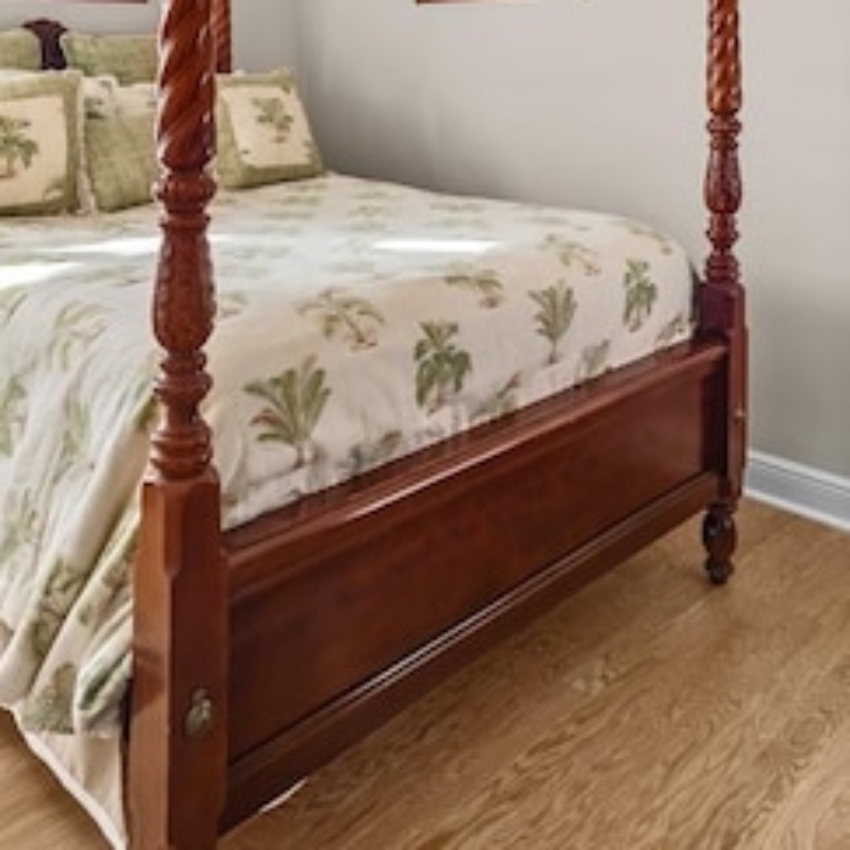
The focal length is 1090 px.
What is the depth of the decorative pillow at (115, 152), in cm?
307.6
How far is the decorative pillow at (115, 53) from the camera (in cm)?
353.6
